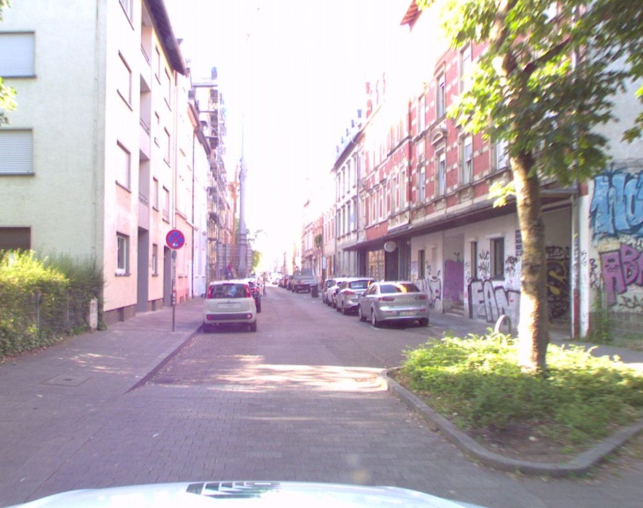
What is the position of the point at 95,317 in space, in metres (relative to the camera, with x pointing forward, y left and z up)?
(14.37, 6.05, -1.68)

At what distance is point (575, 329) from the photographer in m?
14.9

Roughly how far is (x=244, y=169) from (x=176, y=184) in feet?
67.1

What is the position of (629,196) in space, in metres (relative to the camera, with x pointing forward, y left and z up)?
(14.75, -6.92, 1.29)

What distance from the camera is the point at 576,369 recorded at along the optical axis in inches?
310

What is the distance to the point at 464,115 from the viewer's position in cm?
876

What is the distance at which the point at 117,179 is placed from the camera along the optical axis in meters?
17.1

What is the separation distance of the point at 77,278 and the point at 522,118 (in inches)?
403

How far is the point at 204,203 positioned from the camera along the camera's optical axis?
4340 centimetres

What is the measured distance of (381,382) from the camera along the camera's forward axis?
8266mm

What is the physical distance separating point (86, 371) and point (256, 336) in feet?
23.8

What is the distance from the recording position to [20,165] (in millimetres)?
15044

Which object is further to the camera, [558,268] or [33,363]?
[558,268]

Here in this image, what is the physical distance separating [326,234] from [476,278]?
46.8 metres

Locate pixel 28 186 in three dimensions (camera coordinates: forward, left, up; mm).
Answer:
(14956, 8285, 1870)

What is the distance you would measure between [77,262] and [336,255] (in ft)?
139

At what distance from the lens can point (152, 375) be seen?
907 centimetres

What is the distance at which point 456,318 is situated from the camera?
2181cm

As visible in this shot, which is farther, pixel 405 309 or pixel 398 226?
pixel 398 226

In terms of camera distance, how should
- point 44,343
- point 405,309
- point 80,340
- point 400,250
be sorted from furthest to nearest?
point 400,250 → point 405,309 → point 80,340 → point 44,343

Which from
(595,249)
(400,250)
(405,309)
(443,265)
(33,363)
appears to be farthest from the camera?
(400,250)

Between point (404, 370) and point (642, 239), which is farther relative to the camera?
point (642, 239)

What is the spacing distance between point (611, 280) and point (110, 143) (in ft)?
43.5
